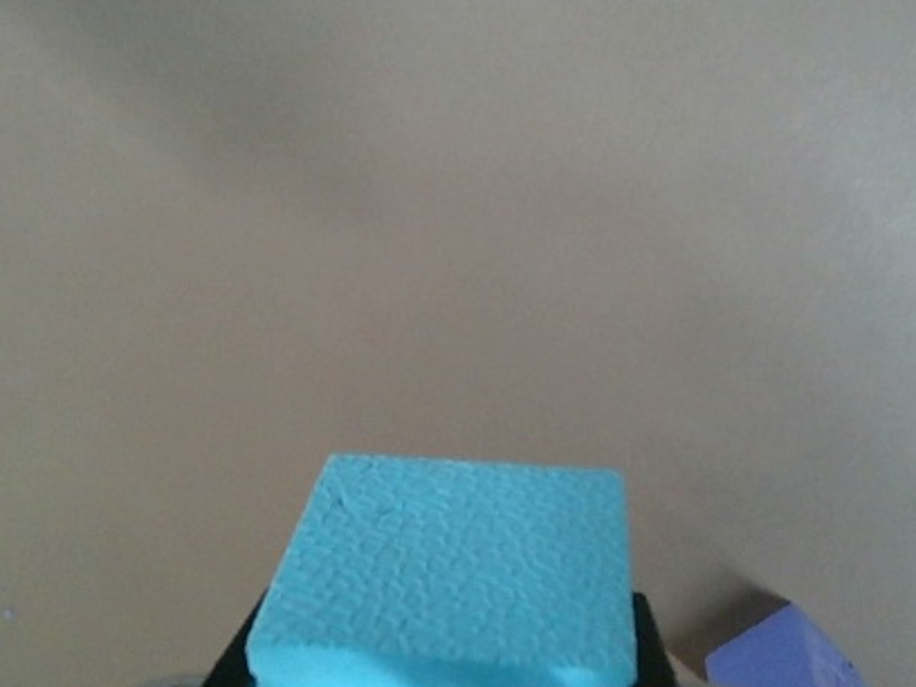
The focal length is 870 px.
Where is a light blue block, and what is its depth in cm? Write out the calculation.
Location: (445, 658)
Edge pixels: (250, 658), (634, 658)
Apparent size = 634 - 250 = 384 px
Physical size ≈ 5.5 cm
Depth = focal length × physical size / apparent size = 870 × 5.5 / 384 = 12.5 cm
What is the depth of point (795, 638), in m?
0.429
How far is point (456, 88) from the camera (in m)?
0.365
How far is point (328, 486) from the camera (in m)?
0.164
